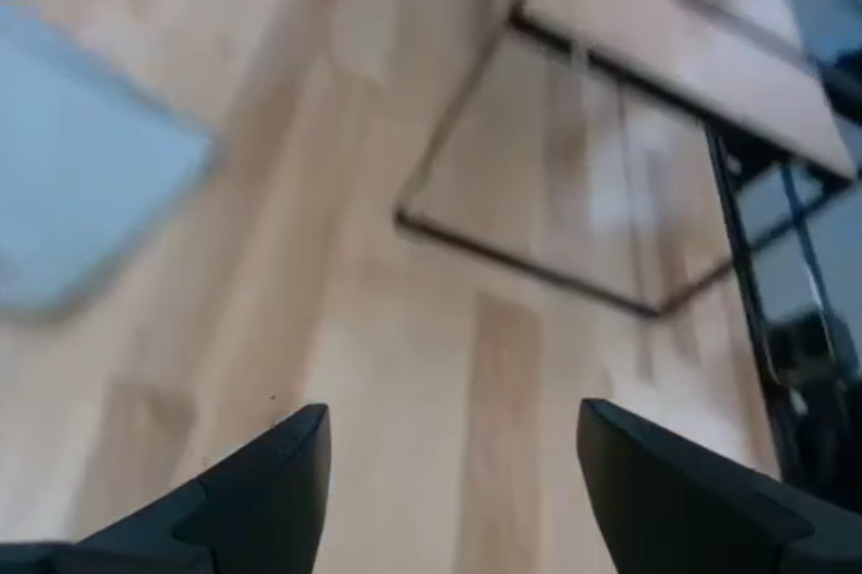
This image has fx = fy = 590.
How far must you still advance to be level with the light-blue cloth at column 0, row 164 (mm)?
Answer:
Something like 186mm.
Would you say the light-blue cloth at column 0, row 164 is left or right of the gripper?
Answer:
The light-blue cloth at column 0, row 164? left.
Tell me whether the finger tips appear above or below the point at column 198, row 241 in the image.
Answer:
In the image, the finger tips are below the point at column 198, row 241.
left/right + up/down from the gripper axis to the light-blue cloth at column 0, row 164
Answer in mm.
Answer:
Move 197mm left and 33mm up.
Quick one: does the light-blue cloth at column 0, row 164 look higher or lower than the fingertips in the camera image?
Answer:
In the camera image, the light-blue cloth at column 0, row 164 appears higher than the fingertips.
